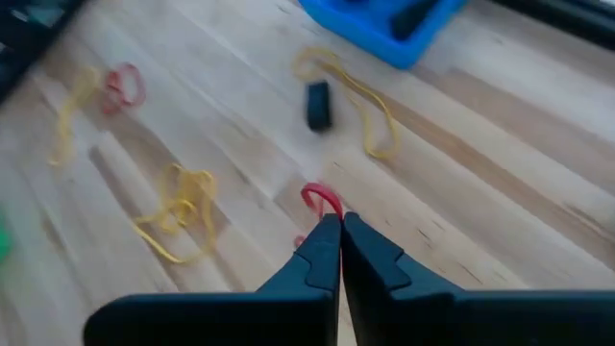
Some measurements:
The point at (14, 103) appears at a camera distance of 48.5 centimetres.
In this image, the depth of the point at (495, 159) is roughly 25.2 centimetres.
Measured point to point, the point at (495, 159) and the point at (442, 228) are 7.1 centimetres apart.
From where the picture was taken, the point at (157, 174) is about 35.9 centimetres away.
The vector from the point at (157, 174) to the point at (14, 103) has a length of 33.4 centimetres.
